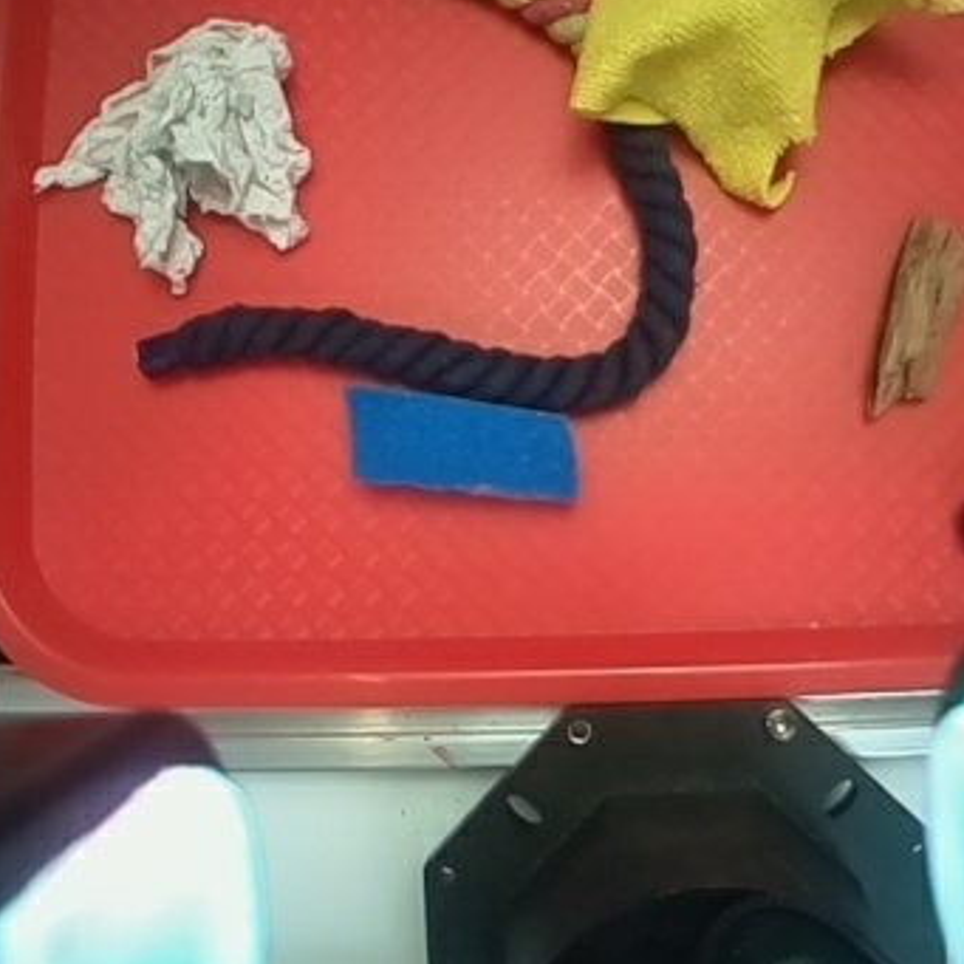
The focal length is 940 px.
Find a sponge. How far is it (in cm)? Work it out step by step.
Position in the image: (465, 448)
Opposite edges: (352, 435), (578, 457)
Span in the image = sqrt((578 - 352)^2 + (457 - 435)^2) = 227 px
Actual span: about 6.9 cm
Depth = focal length * actual span / span in the image = 940 * 6.9 / 227 = 28.6 cm
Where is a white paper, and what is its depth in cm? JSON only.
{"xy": [193, 142], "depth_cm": 28.1}
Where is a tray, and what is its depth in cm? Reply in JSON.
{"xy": [595, 600], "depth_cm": 29.7}
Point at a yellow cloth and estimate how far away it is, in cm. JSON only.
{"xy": [750, 24], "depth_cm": 26.4}
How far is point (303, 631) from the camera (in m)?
0.294
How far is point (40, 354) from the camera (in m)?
0.296
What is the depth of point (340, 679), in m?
0.281
